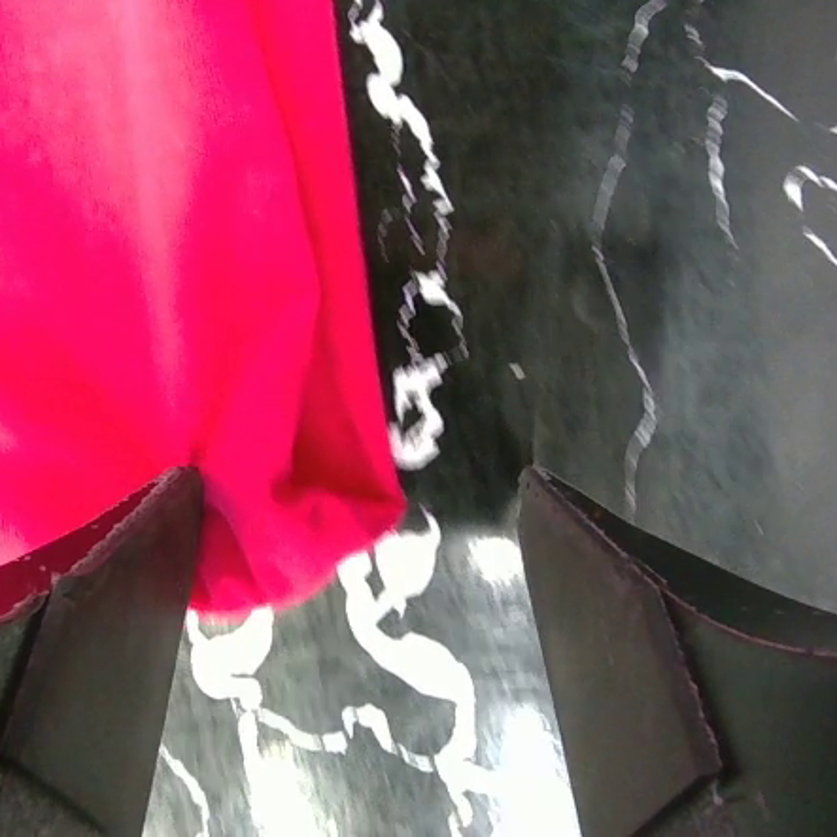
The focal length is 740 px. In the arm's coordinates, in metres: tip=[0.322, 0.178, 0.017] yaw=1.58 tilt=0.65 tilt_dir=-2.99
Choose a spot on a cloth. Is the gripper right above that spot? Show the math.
Cloth: pixel (57, 246)
Spot straight below the gripper: (357, 482)
Offset right in the picture ~ -0.057 m
Offset up in the picture ~ 0.049 m
Picture right, in the arm's axes = (cos(yaw), sin(yaw)) = (cos(1.58), sin(1.58)) = (-0.009, 1.000)
Picture up, in the arm's axes = (-sin(yaw), cos(yaw)) = (-1.000, -0.009)
Move = offset right * picture right + offset up * picture up = -0.057 * (-0.009, 1.000) + 0.049 * (-1.000, -0.009) = (-0.048, -0.057) m
Goal = tip + move = (0.322, 0.178) + (-0.048, -0.057) = (0.274, 0.121) m
Distance to move = sqrt((-0.048)**2 + (-0.057)**2) = 0.075 m
Lined up (within 0.02 m)? 0.075 >= 0.02, so no
